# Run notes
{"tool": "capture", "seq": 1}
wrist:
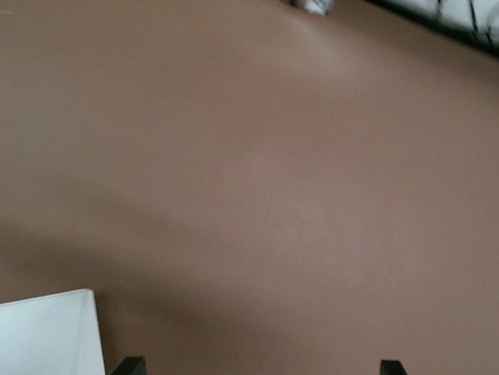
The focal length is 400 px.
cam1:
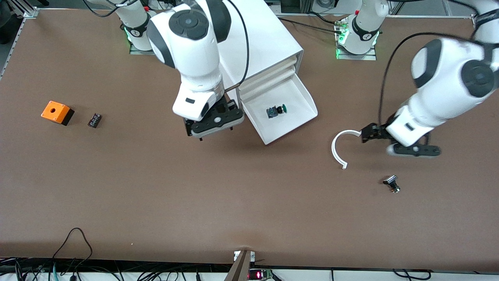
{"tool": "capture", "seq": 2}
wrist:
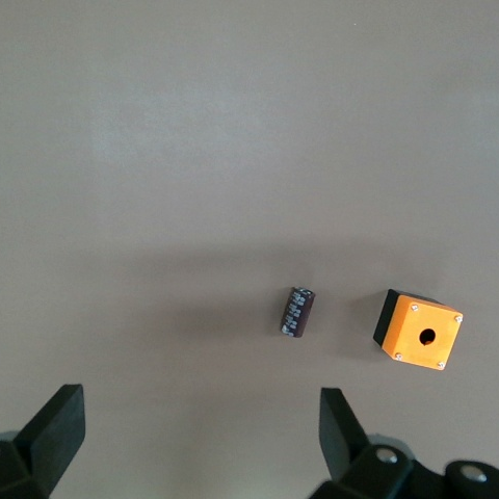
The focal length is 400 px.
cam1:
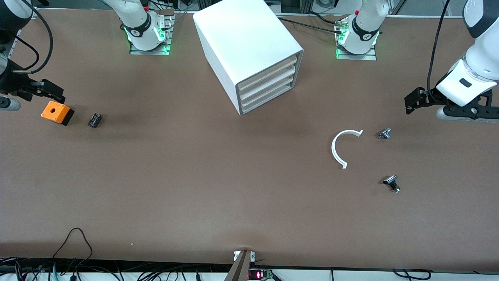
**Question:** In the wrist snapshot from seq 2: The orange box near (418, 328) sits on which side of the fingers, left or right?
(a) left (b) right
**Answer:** b

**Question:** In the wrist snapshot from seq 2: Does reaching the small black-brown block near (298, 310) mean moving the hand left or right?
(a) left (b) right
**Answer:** b

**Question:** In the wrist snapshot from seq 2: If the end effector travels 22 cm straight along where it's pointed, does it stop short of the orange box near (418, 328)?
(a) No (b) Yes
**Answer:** b

